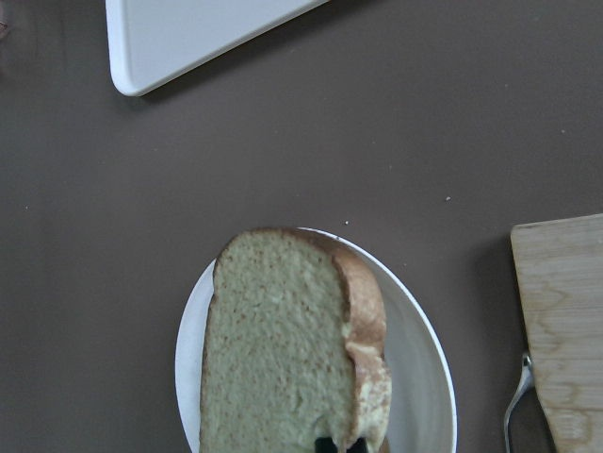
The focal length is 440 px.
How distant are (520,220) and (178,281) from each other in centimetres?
25.7

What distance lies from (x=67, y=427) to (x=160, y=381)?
0.157 meters

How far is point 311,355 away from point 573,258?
0.137m

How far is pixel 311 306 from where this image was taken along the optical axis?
14.4cm

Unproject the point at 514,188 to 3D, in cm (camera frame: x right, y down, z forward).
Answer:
(10.9, -1.9, 22.5)

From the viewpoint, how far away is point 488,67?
233 millimetres

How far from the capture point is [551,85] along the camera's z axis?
0.711 ft

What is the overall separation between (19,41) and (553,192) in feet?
1.941

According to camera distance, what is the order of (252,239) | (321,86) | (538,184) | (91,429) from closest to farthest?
(252,239) → (538,184) → (321,86) → (91,429)

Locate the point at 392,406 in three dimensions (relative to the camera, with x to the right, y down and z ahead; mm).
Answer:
(52, 105, 253)

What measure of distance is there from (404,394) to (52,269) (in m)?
0.391

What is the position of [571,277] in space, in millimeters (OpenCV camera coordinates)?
(123, 24, 199)

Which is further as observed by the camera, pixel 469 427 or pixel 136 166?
pixel 136 166

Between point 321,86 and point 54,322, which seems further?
point 54,322

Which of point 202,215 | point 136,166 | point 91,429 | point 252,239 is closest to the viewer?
point 252,239

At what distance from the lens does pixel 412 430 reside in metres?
0.245

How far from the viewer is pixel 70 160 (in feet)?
1.473

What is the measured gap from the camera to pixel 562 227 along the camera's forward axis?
202 mm

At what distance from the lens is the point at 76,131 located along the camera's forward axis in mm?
444

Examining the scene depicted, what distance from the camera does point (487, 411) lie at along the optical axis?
227 millimetres

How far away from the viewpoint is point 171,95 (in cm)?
36.8

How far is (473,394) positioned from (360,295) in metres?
0.138

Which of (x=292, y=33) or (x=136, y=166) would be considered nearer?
(x=292, y=33)
